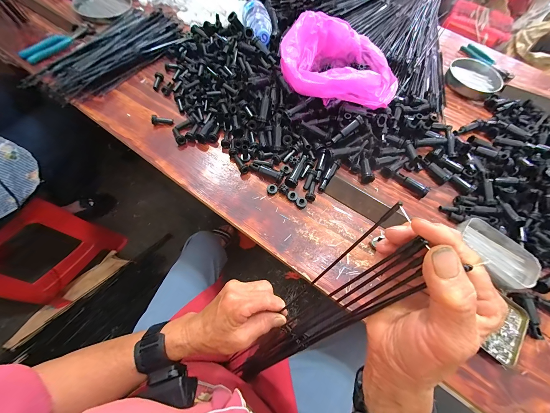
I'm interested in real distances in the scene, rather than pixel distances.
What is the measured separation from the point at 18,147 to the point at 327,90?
2.492 ft

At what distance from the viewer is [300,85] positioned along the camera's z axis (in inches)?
16.75

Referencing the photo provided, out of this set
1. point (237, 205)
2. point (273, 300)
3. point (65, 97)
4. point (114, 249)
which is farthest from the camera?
point (114, 249)

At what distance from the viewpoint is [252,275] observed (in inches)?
41.28

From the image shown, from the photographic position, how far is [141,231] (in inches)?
44.89

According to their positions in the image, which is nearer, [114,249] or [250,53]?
[250,53]

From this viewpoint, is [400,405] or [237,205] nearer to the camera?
[400,405]

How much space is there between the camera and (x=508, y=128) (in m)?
0.506

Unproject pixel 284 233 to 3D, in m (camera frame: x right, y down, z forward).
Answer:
(0.016, 0.046, 0.394)

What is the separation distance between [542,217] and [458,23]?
1.288 meters

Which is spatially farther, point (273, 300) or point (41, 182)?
point (41, 182)

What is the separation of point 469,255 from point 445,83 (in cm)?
63.8

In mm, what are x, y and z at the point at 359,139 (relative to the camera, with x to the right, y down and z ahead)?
(161, -126, 448)

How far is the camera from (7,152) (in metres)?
0.576

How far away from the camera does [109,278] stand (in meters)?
1.001

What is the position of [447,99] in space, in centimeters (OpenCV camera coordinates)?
(42.7, -26.3, 58.2)

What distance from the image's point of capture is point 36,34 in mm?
560

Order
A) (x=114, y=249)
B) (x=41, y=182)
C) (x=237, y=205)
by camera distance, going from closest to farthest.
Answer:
(x=237, y=205), (x=41, y=182), (x=114, y=249)

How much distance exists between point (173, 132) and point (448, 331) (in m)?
0.491

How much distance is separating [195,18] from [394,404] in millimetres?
812

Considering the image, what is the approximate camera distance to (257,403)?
41.1 centimetres

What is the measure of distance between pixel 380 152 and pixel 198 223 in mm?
957

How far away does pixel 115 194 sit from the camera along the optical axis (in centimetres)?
114.8
